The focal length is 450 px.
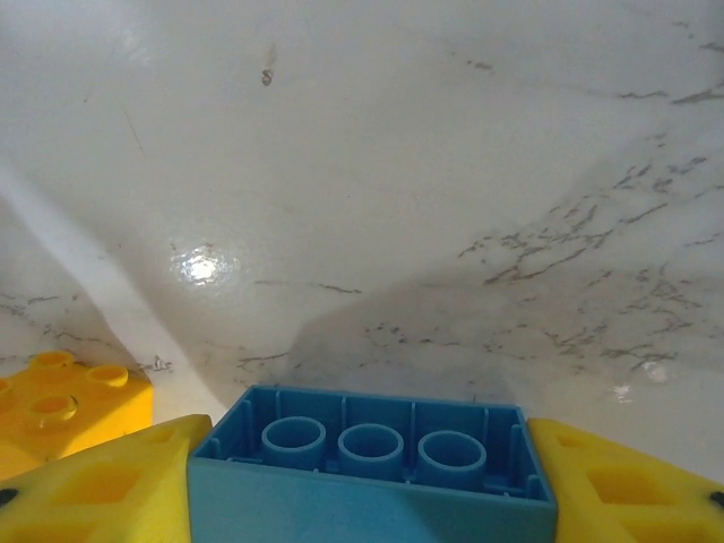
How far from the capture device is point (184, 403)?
0.12m

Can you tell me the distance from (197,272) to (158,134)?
33 mm

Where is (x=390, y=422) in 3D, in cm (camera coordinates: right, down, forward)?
(0.6, 3.3, 9.9)

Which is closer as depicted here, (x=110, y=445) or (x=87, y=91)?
(x=110, y=445)

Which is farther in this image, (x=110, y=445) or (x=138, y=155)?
(x=138, y=155)

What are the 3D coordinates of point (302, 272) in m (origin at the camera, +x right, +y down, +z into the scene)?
(-0.013, -0.001, 0.102)

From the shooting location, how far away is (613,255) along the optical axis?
0.292ft

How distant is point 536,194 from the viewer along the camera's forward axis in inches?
3.52

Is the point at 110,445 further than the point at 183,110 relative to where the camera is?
No

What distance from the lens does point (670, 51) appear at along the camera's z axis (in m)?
0.08

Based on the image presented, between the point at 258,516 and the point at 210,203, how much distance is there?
0.07 meters

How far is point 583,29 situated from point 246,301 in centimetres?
9.0

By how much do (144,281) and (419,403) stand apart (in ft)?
0.24

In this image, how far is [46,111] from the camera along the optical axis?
0.11 metres

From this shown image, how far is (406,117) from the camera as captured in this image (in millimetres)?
91

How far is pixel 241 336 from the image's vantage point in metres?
0.11

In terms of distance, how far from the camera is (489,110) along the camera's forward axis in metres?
0.09
